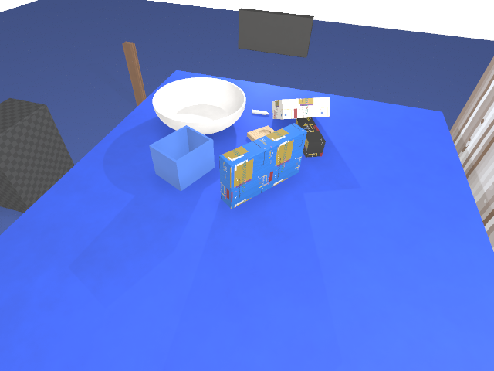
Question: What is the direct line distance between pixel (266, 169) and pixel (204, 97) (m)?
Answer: ~0.38 metres

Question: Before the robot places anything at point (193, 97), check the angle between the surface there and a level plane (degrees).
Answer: ~42 deg

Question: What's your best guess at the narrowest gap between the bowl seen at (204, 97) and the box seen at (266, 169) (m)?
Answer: ~0.15 metres

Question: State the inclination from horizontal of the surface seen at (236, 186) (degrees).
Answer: ~90 deg

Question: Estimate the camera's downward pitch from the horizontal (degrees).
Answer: ~44 deg

